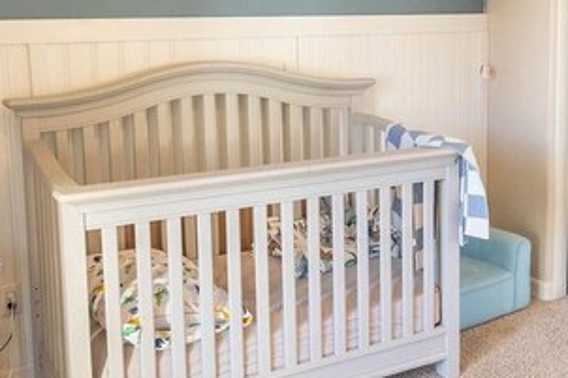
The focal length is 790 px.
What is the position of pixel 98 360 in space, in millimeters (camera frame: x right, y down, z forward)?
(-507, 469, 2346)

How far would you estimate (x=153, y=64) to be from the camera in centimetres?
295

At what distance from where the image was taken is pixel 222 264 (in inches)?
115

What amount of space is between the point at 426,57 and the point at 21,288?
1.90 meters

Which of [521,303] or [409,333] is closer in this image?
[409,333]

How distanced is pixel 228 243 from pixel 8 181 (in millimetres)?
919

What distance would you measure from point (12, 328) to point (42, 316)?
189 mm

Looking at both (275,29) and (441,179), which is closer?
(441,179)

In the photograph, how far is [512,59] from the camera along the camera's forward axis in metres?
3.52

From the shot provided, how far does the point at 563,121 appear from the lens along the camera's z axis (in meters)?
3.37

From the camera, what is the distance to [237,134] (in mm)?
3071

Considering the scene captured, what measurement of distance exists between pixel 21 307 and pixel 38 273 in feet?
0.68

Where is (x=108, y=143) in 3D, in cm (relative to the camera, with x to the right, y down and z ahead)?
(-61, -16, 287)

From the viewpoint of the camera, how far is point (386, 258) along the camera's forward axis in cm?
259

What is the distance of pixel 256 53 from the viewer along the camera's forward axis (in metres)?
3.14

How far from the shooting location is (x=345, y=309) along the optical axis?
8.62 feet

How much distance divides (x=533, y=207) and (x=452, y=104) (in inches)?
23.8

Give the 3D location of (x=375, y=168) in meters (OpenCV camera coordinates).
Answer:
(0.29, -0.07, 2.51)

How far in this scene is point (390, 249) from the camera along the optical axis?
2602 mm

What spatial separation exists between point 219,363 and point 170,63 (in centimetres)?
113

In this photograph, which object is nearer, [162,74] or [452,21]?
[162,74]
